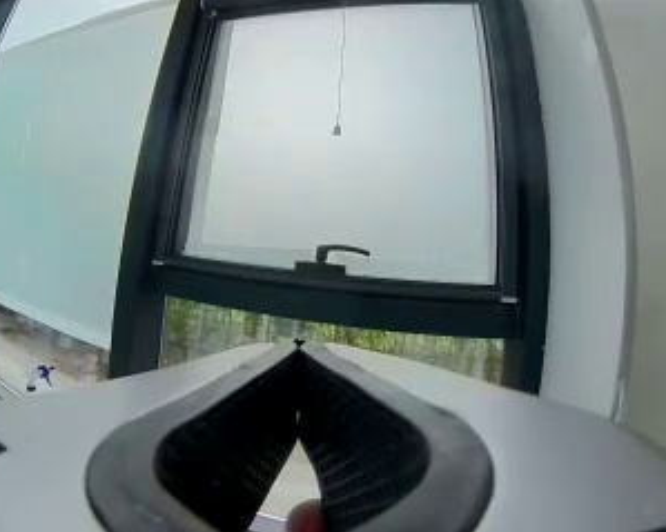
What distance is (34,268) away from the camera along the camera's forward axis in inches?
38.83

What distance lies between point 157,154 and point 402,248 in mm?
660

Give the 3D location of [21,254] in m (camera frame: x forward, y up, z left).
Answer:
(1.001, -0.030, 1.183)

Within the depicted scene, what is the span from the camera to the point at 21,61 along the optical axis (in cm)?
101.2

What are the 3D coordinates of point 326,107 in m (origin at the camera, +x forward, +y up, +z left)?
(0.806, 0.407, 0.012)

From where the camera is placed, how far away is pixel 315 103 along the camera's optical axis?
0.809 m

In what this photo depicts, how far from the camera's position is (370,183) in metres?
0.799

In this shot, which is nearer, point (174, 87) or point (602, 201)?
point (602, 201)

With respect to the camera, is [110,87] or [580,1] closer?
[580,1]

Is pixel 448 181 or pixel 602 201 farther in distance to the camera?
pixel 448 181

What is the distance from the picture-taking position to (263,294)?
774mm

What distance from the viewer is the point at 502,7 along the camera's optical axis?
24.85 inches

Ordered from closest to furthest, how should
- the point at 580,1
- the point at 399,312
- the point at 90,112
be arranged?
the point at 580,1 → the point at 399,312 → the point at 90,112

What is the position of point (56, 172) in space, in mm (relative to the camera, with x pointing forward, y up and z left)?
(949, 285, 997)

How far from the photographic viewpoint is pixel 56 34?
965mm

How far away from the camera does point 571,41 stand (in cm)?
44.0

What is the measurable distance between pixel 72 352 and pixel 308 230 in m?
1.027

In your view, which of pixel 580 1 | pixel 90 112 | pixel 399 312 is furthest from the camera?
pixel 90 112

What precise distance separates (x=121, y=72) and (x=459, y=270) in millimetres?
1224

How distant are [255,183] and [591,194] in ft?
2.392

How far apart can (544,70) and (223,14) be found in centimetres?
88.1

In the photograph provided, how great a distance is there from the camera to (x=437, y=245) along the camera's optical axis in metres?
0.782

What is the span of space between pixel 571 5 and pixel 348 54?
563 mm
